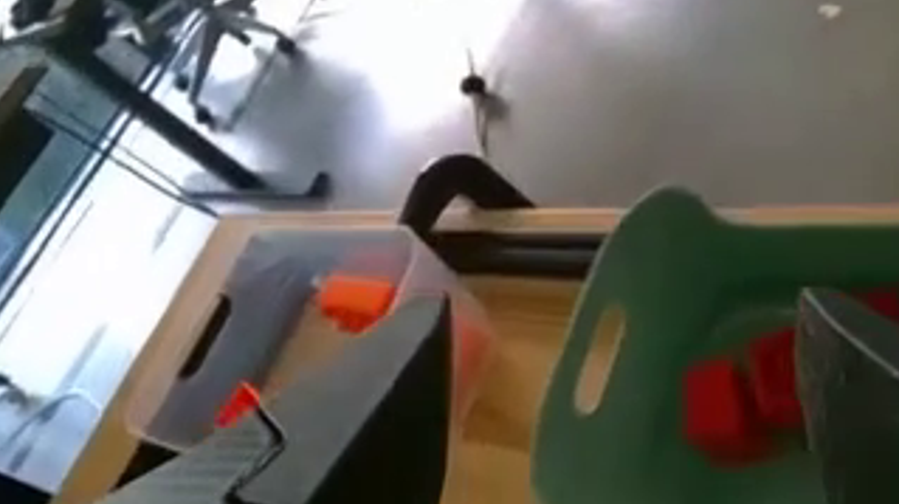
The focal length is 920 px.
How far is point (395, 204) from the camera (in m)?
2.279
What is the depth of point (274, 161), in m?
2.829
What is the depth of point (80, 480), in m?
0.657
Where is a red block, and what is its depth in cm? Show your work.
Location: (728, 435)
Edge pixels: (697, 364), (737, 463)
Span in the image = sqrt((737 - 697)^2 + (463 - 364)^2) = 107 px
Physical span ≈ 4.2 cm
Depth = focal length * physical span / span in the image = 920 * 4.2 / 107 = 36.1 cm
